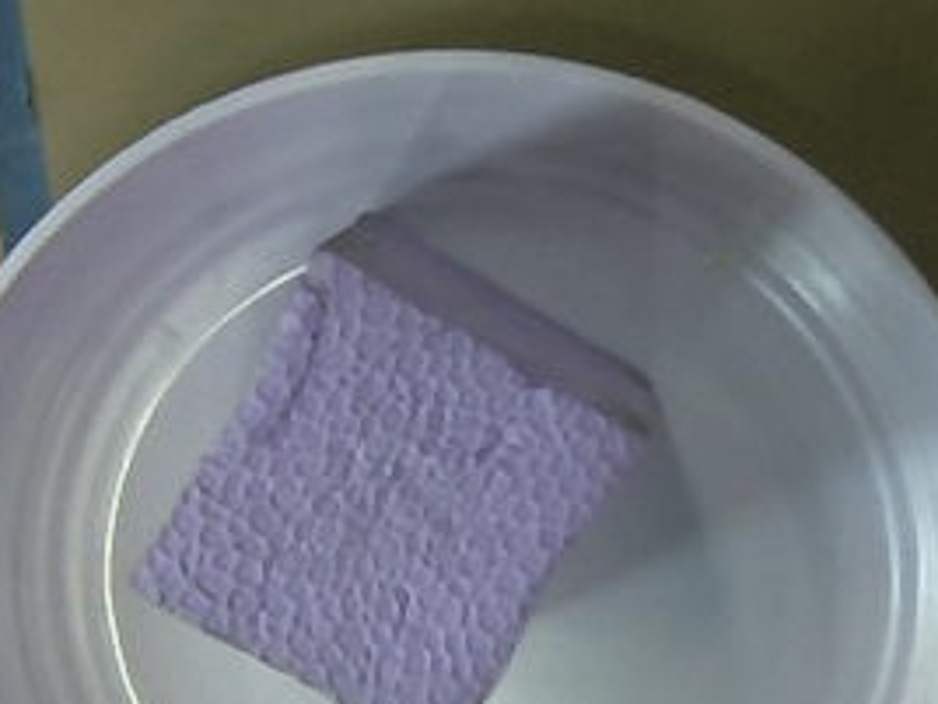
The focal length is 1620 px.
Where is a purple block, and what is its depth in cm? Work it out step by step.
Pixel: (379, 513)
Edges: (250, 397), (547, 575)
Size in pixels = sqrt((547 - 250)**2 + (575 - 397)**2) = 346 px
Actual size ~ 5.0 cm
Distance = focal length * actual size / size in pixels = 1620 * 5.0 / 346 = 23.4 cm
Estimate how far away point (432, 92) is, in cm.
26.0
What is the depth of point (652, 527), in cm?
29.8
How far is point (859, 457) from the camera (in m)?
0.290
